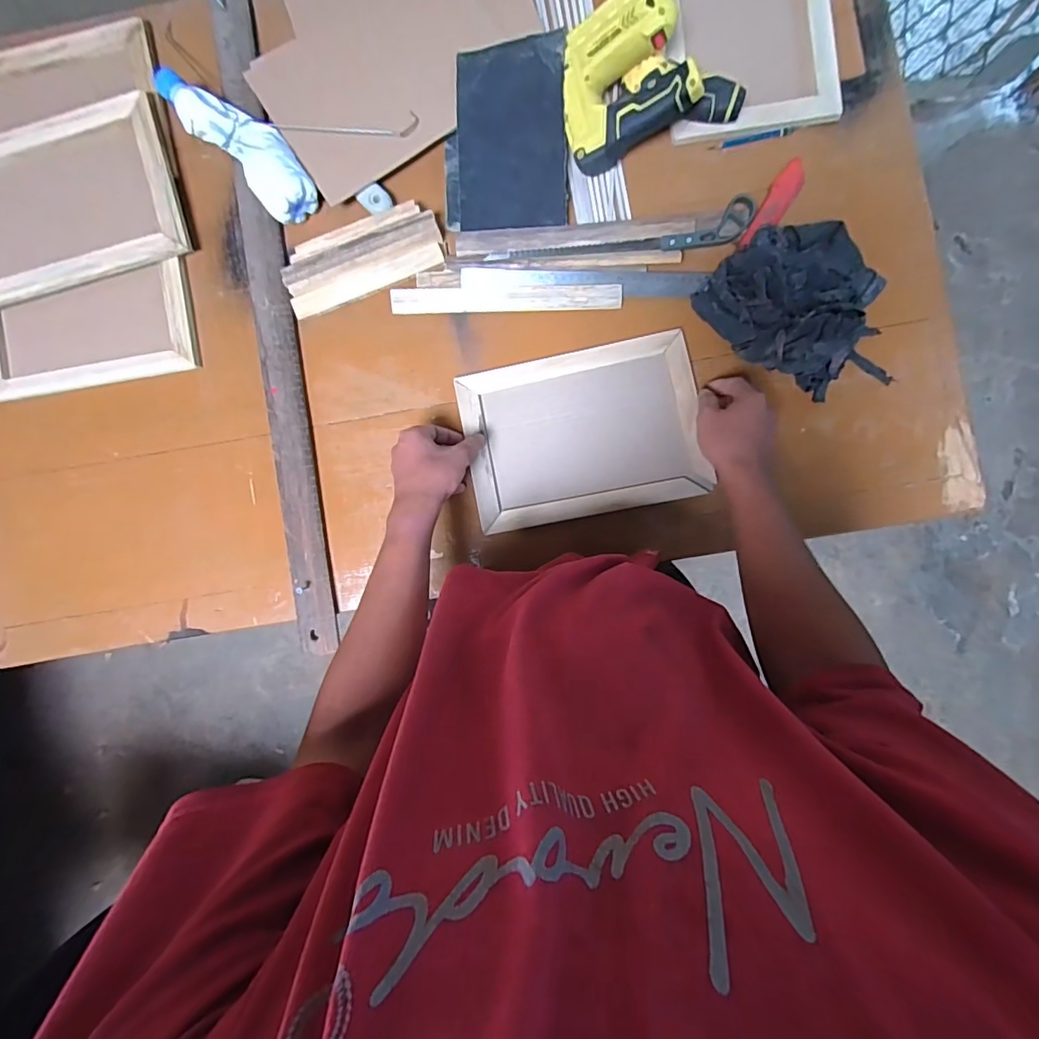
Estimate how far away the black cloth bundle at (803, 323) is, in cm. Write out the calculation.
Edge pixels: (691, 295), (879, 295)
Physical span across the line of sight ~ 22.3 cm
Span in the image = 879 - 691 = 188 px
Focal length ~ 500 px
Depth = focal length * physical span / span in the image = 500 * 22.3 / 188 = 59.3 cm
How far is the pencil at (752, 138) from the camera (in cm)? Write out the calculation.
Edge pixels: (719, 146), (794, 129)
Physical span across the line of sight ~ 9.7 cm
Span in the image = sqrt((794 - 719)**2 + (146 - 129)**2) = 77 px
Depth = focal length * physical span / span in the image = 500 * 9.7 / 77 = 63.0 cm
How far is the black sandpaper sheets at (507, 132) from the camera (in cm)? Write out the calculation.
Edge pixels: (508, 41), (507, 228)
Physical span across the line of sight ~ 23.5 cm
Span in the image = sqrt((508 - 507)**2 + (228 - 41)**2) = 187 px
Depth = focal length * physical span / span in the image = 500 * 23.5 / 187 = 62.8 cm
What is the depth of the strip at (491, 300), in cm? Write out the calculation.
Edge pixels: (390, 302), (622, 299)
Physical span across the line of sight ~ 29.6 cm
Span in the image = sqrt((622 - 390)**2 + (302 - 299)**2) = 232 px
Depth = focal length * physical span / span in the image = 500 * 29.6 / 232 = 63.8 cm
